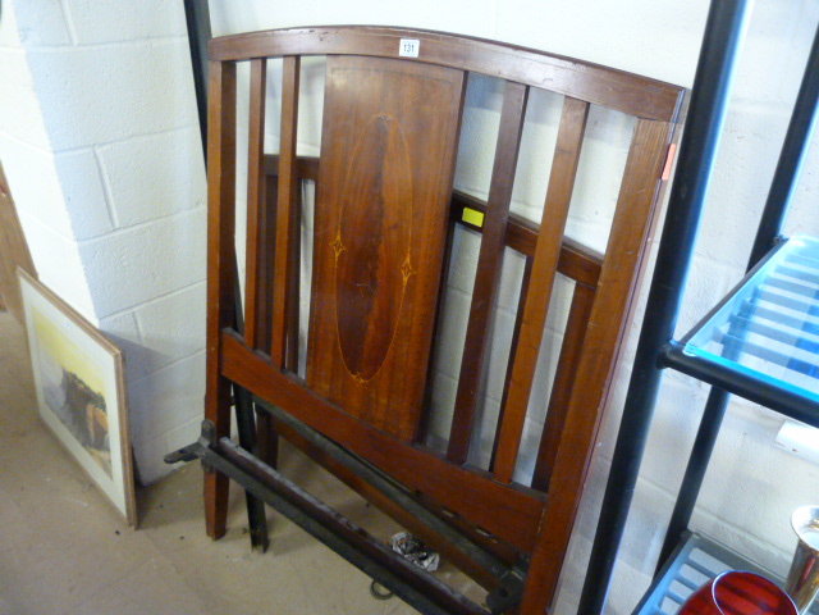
How much farther from the viewer is the spot at pixel column 95, row 283 than the oval inlaid panel at column 374, row 245 (cm)? Return JSON.
Answer:
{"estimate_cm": 52}
Which object has the greater depth, the curved top rail at column 466, row 57 or the spot at pixel column 184, row 162? Return JSON.
Answer:
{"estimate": "spot at pixel column 184, row 162"}
Let me know the depth of the spot at pixel column 398, row 341. (Unit: cm) Return JSON.
Answer:
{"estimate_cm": 165}
How much distance separates the camera from the spot at pixel column 407, row 59 (cm)? Return JSON.
Answer:
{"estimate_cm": 150}
